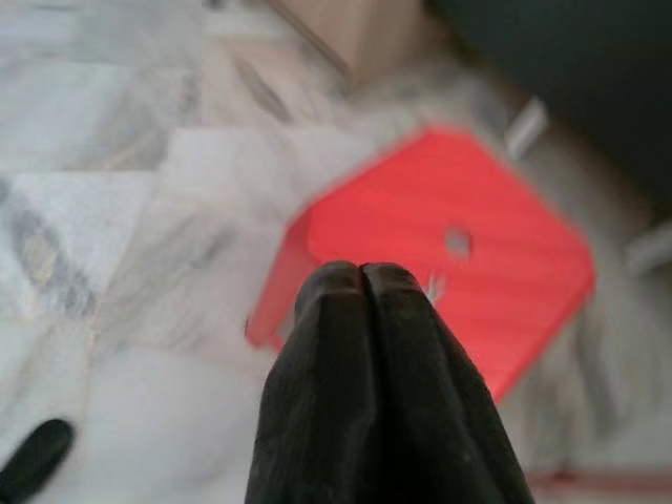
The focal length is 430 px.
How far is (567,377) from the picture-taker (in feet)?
2.806

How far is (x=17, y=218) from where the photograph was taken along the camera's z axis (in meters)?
0.814

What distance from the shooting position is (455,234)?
0.434 metres

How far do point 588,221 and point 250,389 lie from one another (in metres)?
0.861

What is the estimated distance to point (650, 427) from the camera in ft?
2.761

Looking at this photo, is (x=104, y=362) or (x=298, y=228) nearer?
(x=298, y=228)

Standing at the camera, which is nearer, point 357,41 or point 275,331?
point 275,331

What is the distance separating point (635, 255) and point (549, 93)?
0.419 m

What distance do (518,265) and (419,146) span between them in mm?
168

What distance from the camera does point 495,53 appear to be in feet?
2.884

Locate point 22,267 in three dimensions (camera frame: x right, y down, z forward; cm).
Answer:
(-57.1, 3.5, 77.3)

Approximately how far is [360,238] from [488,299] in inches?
5.37

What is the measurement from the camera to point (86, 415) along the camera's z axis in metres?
0.683

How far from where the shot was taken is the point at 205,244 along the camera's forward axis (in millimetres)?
850

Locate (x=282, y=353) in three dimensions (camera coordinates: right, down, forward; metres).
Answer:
(-0.008, 0.017, 0.067)

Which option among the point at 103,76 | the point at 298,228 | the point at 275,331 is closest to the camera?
the point at 298,228

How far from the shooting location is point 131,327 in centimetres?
75.7
